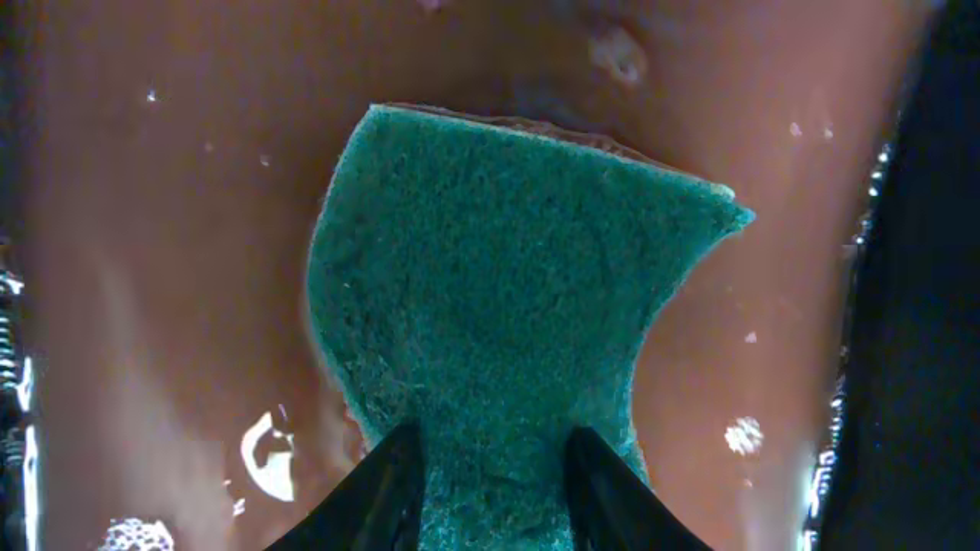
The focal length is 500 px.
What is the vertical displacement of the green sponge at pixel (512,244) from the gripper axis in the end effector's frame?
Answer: 4.1 cm up
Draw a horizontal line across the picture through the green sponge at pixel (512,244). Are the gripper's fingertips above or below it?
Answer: below
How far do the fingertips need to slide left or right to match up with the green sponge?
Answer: 0.4 cm to the right
